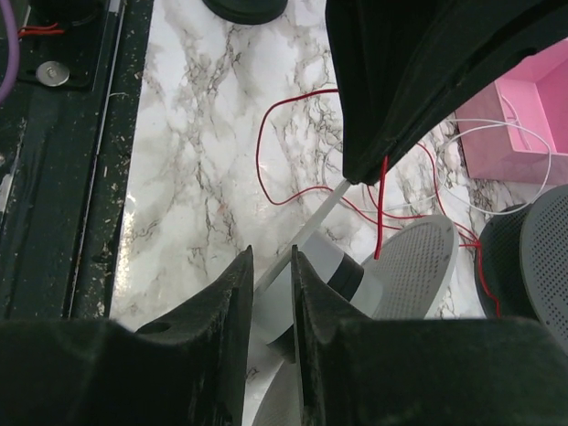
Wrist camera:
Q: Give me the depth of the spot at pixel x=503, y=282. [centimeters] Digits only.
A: 38
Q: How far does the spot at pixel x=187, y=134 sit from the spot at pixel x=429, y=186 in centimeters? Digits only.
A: 28
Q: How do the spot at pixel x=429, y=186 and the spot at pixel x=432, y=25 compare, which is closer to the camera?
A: spot at pixel x=432, y=25
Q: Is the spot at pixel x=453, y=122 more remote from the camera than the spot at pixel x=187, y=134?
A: Yes
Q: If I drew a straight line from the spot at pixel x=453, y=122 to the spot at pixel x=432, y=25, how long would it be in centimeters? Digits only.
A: 40
